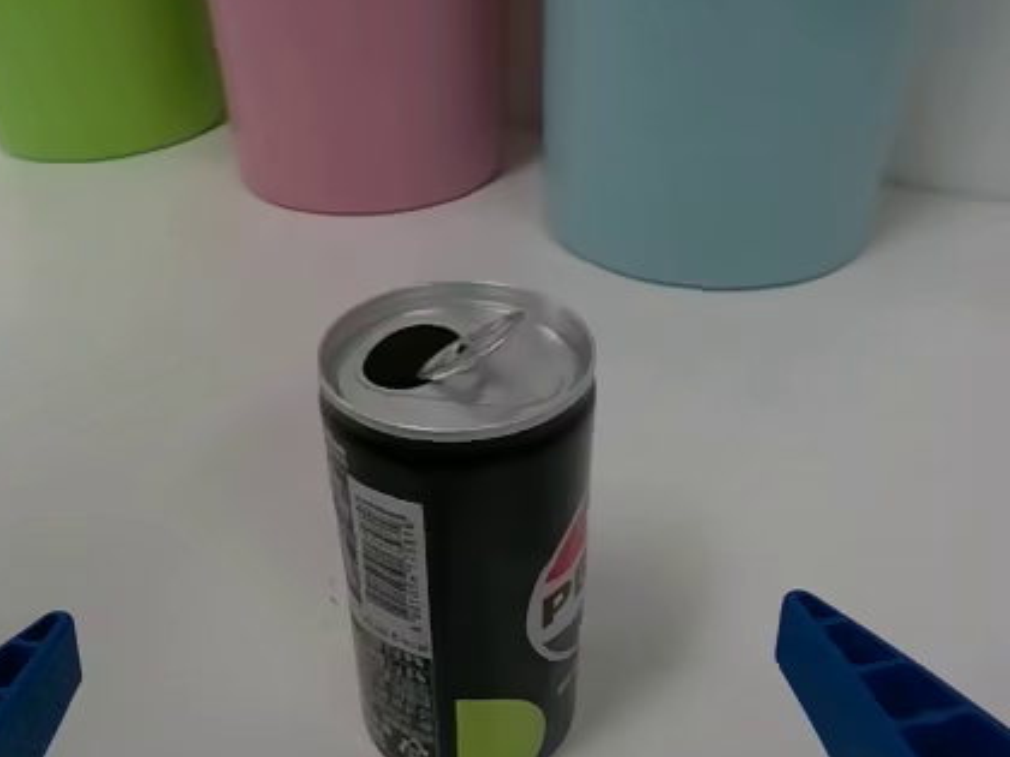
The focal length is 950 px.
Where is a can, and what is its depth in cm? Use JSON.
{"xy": [458, 539], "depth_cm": 16.6}
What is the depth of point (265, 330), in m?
0.384
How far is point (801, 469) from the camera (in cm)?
29.6
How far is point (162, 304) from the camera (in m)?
0.407
